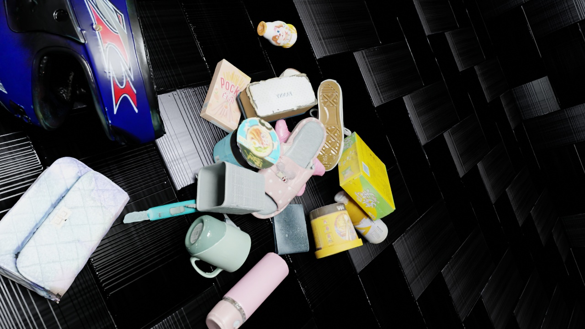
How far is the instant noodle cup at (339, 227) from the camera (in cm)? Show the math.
Opposite edges: (325, 205), (340, 252)
Actual span across the line of sight ≈ 12.2 cm
Apparent span = √((340 - 325)² + (252 - 205)²) = 49 px
Focal length ≈ 420 px
Depth = focal length × actual span / apparent span = 420 × 12.2 / 49 = 104.6 cm
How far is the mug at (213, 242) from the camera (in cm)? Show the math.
Opposite edges: (184, 243), (251, 243)
Actual span across the line of sight ≈ 13.0 cm
Apparent span = 251 - 184 = 67 px
Depth = focal length × actual span / apparent span = 420 × 13.0 / 67 = 81.5 cm
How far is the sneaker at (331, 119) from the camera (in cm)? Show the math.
Opposite edges: (330, 78), (331, 170)
Actual span across the line of sight ≈ 24.5 cm
Apparent span = √((331 - 330)² + (170 - 78)²) = 92 px
Depth = focal length × actual span / apparent span = 420 × 24.5 / 92 = 111.8 cm
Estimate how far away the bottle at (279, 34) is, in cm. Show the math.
Opposite edges: (257, 27), (297, 38)
Actual span across the line of sight ≈ 10.9 cm
Apparent span = √((297 - 257)² + (38 - 27)²) = 41 px
Depth = focal length × actual span / apparent span = 420 × 10.9 / 41 = 111.7 cm
